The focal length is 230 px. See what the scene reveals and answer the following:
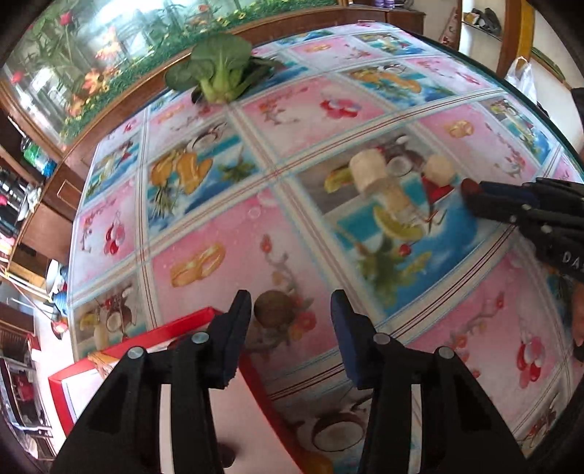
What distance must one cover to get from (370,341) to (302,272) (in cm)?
7.4

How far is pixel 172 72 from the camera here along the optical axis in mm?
203

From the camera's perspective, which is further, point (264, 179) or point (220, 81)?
point (220, 81)

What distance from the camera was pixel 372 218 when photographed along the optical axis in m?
0.148

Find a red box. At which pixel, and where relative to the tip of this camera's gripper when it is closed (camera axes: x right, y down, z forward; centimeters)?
(164,331), offset (-7.7, 2.1, -1.6)

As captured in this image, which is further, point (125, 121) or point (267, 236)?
point (125, 121)

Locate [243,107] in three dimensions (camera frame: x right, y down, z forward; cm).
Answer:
(-5.8, -16.8, 24.4)

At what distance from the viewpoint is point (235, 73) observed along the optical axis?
0.232 metres

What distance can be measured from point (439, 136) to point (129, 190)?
14.15 inches

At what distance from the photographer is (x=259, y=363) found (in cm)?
12.4

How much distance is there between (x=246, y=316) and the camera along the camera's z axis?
0.099 m

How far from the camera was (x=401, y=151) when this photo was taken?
167 millimetres

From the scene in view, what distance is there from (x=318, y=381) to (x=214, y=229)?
133mm

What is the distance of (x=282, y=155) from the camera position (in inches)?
7.48

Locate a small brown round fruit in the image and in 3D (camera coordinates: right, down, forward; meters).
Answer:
(273, 309), at (-0.009, 0.041, 0.129)

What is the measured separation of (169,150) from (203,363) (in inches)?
10.55

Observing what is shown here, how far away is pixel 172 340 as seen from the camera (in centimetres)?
12.4

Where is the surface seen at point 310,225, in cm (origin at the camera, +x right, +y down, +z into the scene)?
(1.4, -1.0, 15.6)

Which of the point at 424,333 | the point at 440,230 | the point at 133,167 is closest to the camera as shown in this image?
the point at 424,333

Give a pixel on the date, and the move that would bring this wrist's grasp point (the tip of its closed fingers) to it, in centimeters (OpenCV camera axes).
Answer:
(471, 186), offset (14.1, -7.7, -0.2)
